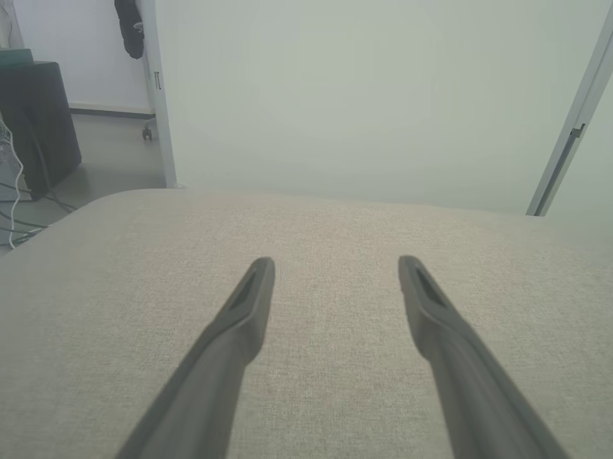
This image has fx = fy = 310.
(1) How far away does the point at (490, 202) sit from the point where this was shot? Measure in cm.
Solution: roughly 77.6 cm
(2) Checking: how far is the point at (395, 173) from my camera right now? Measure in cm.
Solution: roughly 75.4 cm
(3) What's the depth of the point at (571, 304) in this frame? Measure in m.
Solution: roughly 0.286 m
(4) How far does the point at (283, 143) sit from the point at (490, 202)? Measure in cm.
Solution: roughly 55.1 cm
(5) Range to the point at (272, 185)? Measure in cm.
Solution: roughly 79.2 cm
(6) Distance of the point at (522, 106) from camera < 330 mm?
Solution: nope
